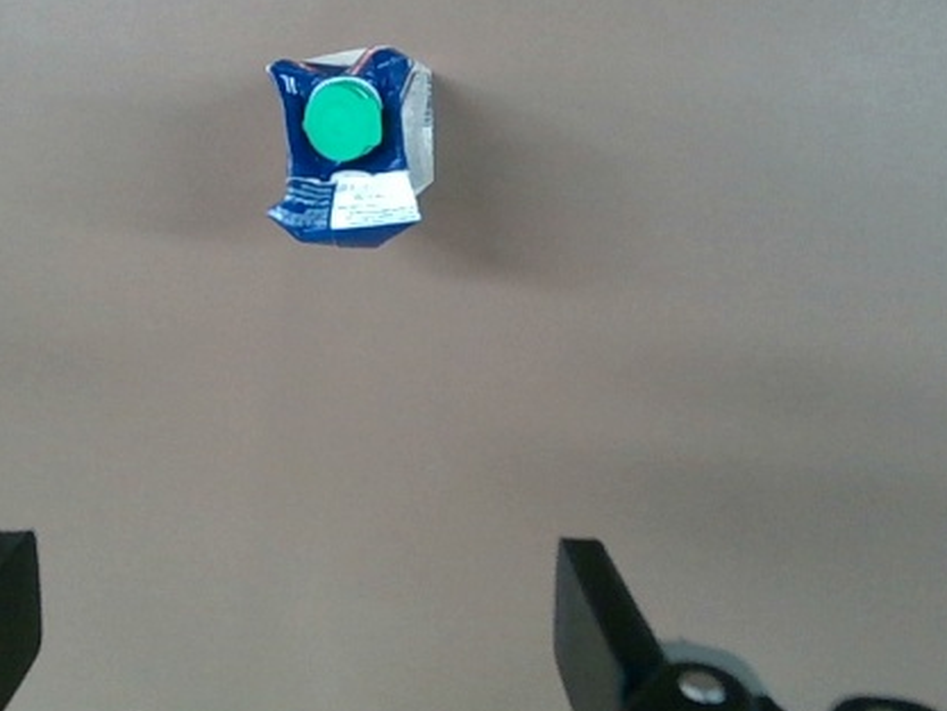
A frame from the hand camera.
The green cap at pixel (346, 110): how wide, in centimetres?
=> ~3.1 centimetres
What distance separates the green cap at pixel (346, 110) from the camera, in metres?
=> ~0.351 metres
